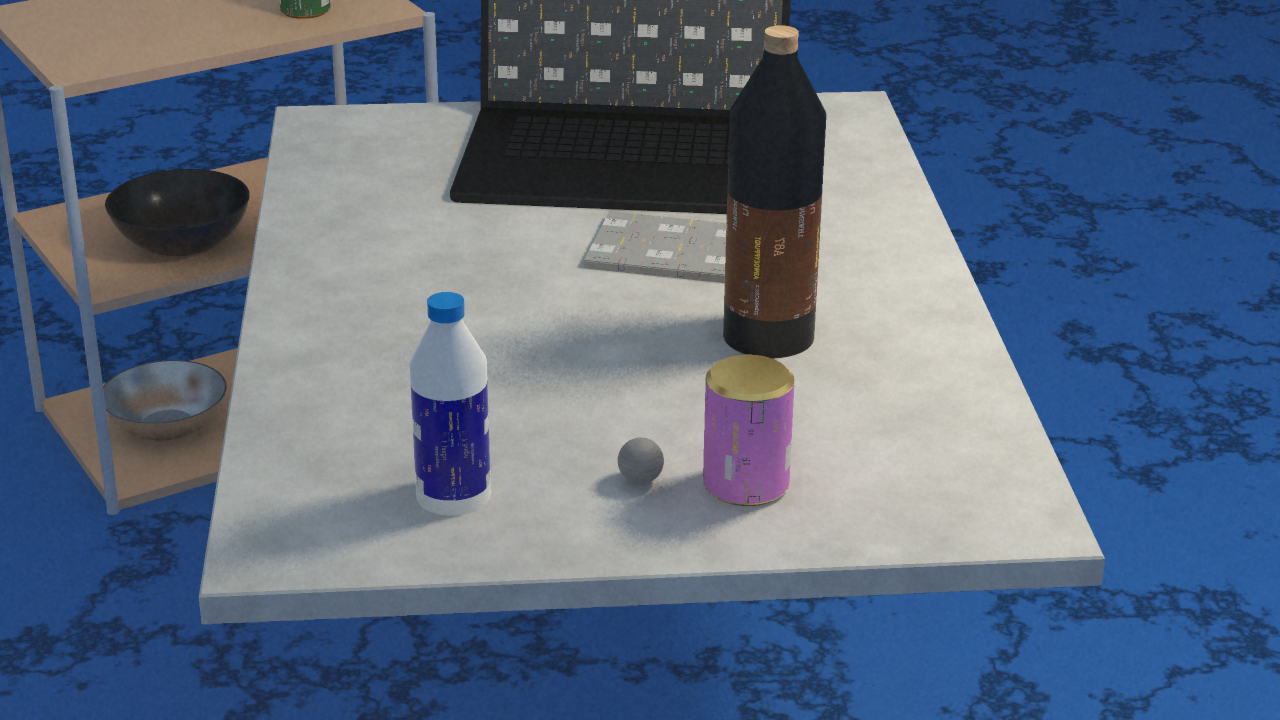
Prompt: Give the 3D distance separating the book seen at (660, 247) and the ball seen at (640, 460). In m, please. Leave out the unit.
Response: 0.45

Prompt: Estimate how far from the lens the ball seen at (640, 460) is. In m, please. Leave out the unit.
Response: 1.84

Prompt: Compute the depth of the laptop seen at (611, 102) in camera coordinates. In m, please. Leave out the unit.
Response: 2.53

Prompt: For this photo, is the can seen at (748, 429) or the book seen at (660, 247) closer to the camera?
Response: can

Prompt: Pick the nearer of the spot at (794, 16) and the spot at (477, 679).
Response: spot at (477, 679)

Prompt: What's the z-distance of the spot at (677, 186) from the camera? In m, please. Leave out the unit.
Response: 2.36

